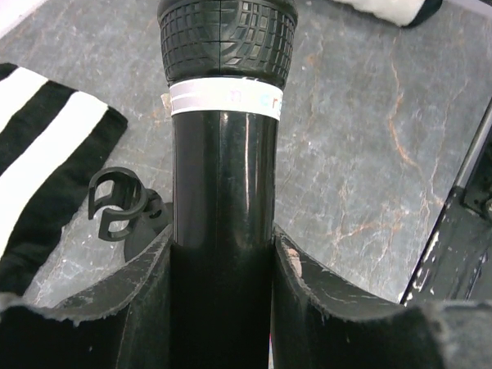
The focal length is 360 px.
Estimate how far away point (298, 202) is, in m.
0.463
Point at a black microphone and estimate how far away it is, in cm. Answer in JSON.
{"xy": [227, 26], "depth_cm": 9.8}
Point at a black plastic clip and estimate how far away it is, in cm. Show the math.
Pixel: (128, 197)
Opposite edges: (115, 241), (120, 167)
Apparent size = √((120 − 115)² + (241 − 167)²) = 74 px
True size ≈ 5.7 cm
Depth = focal length × true size / apparent size = 360 × 5.7 / 74 = 27.7 cm
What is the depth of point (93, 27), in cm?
57.5
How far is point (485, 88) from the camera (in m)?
0.540
